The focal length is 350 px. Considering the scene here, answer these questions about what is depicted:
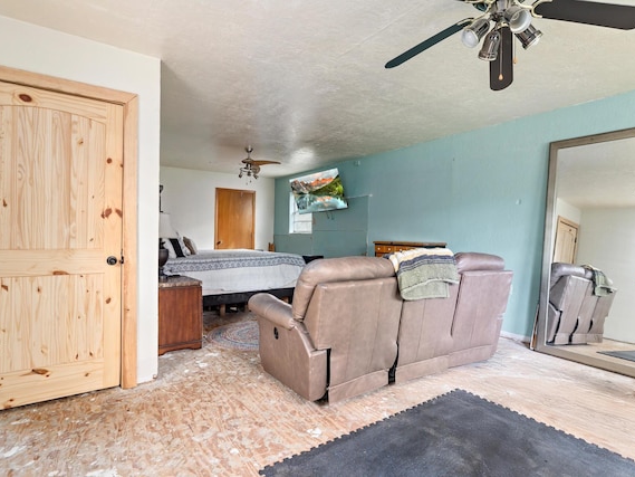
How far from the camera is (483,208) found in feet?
13.8

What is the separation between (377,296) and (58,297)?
6.92 ft

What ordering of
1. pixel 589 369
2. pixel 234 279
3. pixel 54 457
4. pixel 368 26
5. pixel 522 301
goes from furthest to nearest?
pixel 234 279
pixel 522 301
pixel 589 369
pixel 368 26
pixel 54 457

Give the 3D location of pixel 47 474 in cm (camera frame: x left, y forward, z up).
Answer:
(124, 163, -108)

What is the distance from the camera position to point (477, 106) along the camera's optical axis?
11.4 feet

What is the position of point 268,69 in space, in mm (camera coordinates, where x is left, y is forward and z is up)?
(391, 2807, 1360)

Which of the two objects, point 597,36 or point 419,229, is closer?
point 597,36

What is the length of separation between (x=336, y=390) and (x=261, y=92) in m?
2.66

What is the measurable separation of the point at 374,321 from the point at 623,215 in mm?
2652

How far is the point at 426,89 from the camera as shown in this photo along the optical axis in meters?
3.11

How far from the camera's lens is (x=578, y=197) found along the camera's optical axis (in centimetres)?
336

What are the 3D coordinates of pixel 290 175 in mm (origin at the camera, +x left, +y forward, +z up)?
(609, 8071, 1453)

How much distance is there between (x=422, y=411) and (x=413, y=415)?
3.2 inches

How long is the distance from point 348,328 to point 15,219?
7.22ft

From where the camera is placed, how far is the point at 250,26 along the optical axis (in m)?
2.20

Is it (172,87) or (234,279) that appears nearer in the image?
(172,87)

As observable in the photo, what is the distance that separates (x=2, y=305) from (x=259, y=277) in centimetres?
274

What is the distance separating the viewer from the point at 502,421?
82.5 inches

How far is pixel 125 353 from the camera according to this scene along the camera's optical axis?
2522mm

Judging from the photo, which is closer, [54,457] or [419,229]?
[54,457]

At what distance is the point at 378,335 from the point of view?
235 cm

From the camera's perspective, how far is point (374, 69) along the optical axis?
2.75m

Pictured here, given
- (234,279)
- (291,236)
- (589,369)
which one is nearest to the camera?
(589,369)
